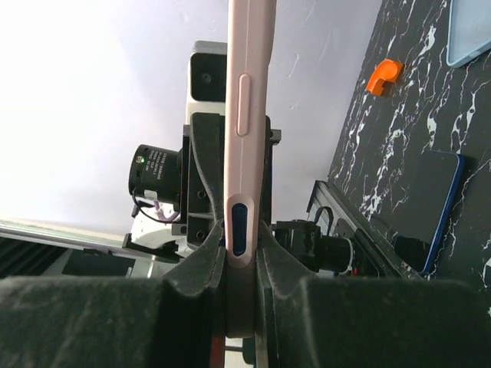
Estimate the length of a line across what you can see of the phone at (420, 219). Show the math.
Actual span ≈ 14.5 cm
Edge pixels: (406, 262), (443, 152)
Apparent span = √((443 - 406)² + (262 - 152)²) = 116 px
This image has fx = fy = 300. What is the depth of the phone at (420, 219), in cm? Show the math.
Distance = focal length × actual span / apparent span = 300 × 14.5 / 116 = 37.5 cm
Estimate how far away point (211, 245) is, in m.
0.11
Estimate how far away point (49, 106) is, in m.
0.74
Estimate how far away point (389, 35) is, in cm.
56.3
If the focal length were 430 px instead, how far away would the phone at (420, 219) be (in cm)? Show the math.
Distance = focal length × actual span / apparent span = 430 × 14.5 / 116 = 53.8 cm
